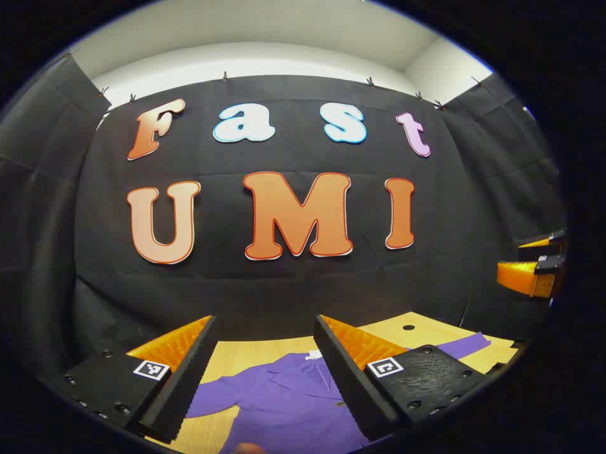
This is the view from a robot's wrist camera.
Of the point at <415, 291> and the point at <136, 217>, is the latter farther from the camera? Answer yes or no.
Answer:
No
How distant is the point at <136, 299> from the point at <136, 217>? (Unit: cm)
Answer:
37.9cm
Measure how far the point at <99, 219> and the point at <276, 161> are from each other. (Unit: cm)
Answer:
78.9cm
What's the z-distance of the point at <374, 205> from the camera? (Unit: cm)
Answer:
76.8cm
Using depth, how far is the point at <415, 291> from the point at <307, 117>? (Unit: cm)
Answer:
99.9cm
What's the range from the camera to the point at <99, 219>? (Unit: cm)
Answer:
51.0cm
